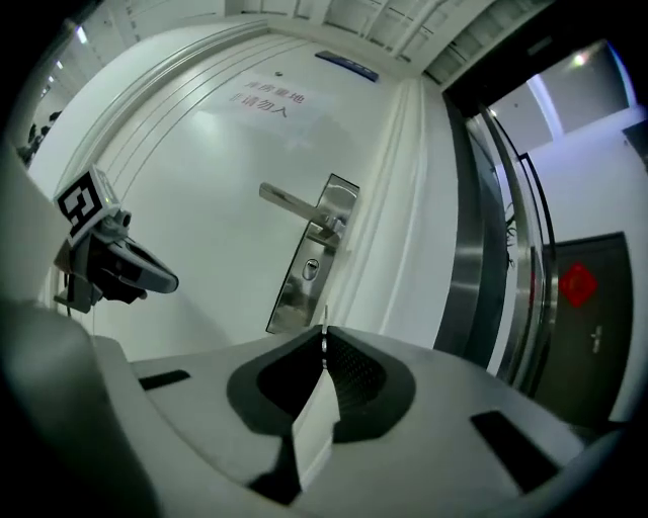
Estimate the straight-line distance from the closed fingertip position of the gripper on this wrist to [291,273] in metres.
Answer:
0.164

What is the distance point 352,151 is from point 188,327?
1.686 feet

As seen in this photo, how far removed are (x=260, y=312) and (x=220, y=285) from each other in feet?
0.278

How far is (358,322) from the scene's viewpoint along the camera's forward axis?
0.799 feet

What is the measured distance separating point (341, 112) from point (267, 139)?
237 millimetres

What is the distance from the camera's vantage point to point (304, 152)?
0.980ft

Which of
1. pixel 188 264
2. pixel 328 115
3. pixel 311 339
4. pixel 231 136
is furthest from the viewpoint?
pixel 328 115

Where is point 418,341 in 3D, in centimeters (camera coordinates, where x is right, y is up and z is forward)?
(21.5, -19.8, 29.1)

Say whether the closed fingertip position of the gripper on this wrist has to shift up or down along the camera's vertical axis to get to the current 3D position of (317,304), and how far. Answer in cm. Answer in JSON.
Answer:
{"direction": "down", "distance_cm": 3.3}

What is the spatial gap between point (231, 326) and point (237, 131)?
41.0 cm

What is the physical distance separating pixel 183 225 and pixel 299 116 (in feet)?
1.191

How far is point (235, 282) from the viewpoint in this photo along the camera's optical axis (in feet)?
0.790

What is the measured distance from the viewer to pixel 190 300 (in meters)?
0.214

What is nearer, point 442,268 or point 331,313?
point 331,313

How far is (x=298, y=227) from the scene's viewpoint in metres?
0.279

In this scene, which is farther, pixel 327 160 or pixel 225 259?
pixel 327 160

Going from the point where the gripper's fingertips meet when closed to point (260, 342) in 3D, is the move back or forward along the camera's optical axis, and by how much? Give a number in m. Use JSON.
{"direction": "back", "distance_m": 0.028}

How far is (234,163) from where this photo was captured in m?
0.257

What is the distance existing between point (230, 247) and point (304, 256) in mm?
133

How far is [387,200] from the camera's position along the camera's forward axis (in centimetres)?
28.8

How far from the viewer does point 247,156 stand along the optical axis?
0.265 metres

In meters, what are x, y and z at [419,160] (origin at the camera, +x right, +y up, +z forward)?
(0.245, 0.246, 0.321)

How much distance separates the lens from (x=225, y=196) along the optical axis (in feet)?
0.816

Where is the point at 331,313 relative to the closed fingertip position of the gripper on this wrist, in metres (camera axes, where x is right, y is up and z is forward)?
(0.019, -0.045, 0.142)

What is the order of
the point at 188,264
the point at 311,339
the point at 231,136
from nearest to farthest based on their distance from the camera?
1. the point at 311,339
2. the point at 188,264
3. the point at 231,136

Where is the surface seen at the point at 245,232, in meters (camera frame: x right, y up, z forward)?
(-0.141, 0.041, 0.254)
